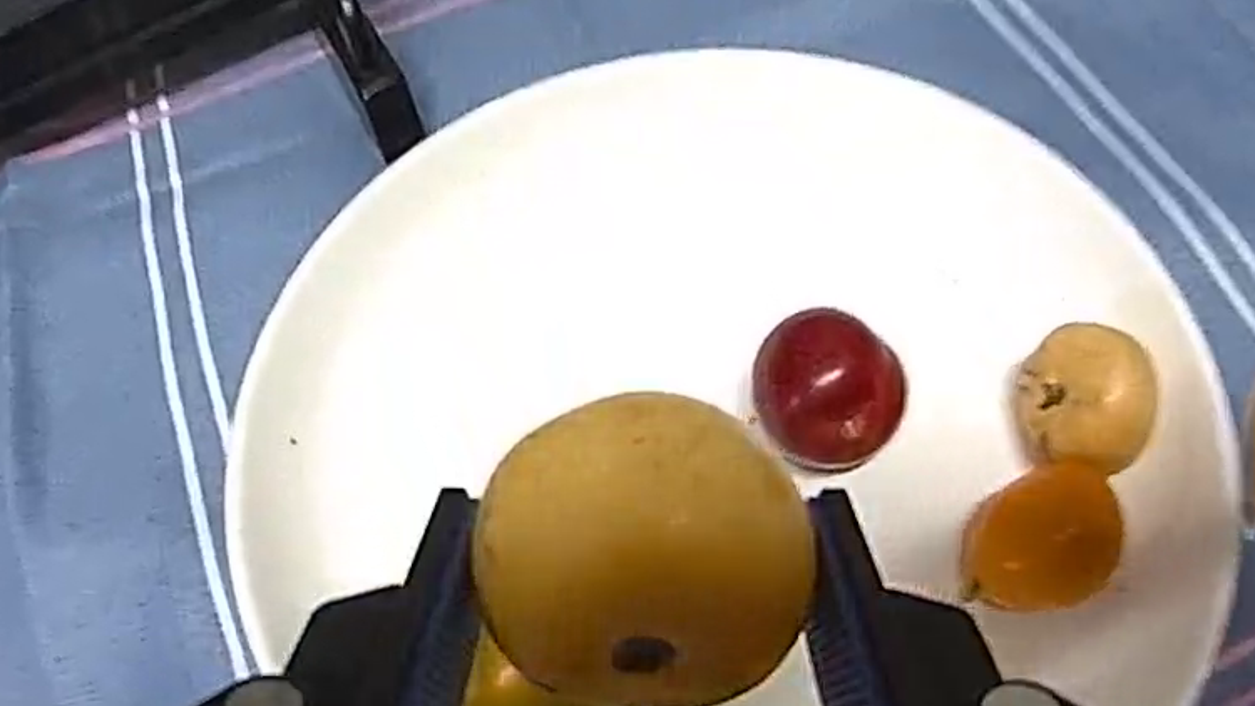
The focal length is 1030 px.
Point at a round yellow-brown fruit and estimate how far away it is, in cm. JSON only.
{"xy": [641, 546], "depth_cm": 10.0}
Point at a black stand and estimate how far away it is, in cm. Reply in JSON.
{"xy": [121, 32], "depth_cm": 33.5}
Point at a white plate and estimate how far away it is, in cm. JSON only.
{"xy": [614, 228], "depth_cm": 30.8}
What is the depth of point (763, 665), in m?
0.106
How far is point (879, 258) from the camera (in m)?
0.301
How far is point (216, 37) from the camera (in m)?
0.392
